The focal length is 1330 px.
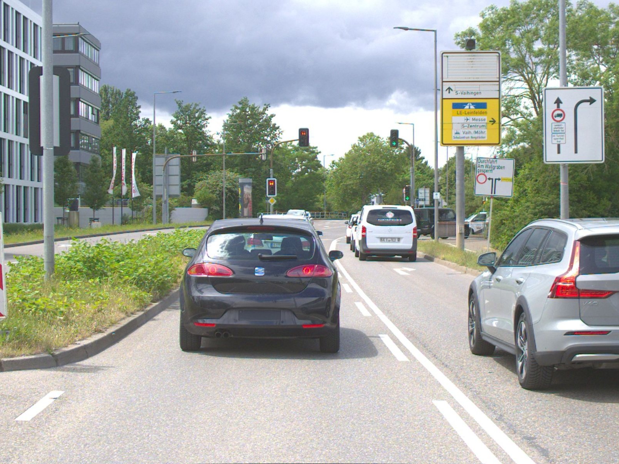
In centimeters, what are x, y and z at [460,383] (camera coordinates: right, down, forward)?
(137, 136, 1203)

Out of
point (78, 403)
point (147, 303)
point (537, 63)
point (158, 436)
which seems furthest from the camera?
point (537, 63)

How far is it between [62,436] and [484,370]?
5.33 metres

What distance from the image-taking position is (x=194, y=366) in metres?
12.8

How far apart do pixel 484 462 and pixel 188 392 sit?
11.8 feet

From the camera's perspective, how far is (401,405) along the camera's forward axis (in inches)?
417

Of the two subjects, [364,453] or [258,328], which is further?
[258,328]

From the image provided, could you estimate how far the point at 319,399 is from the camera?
10.9 m

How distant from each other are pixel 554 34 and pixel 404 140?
11.0 meters

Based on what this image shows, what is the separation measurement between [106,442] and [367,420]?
6.78 ft

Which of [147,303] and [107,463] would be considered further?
[147,303]

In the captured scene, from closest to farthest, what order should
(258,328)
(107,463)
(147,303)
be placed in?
(107,463) < (258,328) < (147,303)

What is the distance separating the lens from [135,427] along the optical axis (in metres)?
9.36

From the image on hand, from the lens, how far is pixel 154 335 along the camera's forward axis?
16.1m

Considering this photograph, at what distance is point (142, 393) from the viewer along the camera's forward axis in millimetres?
11055

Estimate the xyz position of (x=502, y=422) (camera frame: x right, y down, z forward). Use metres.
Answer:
(1.43, 1.41, 9.86)

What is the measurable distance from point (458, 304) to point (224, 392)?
1128cm

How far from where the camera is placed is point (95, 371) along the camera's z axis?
12.4 meters

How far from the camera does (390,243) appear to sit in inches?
1682

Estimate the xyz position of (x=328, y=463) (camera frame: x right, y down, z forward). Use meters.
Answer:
(0.11, 1.40, 8.09)

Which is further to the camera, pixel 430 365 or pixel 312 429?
pixel 430 365

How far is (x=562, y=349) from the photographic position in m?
10.6

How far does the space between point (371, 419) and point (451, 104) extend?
39.5 metres
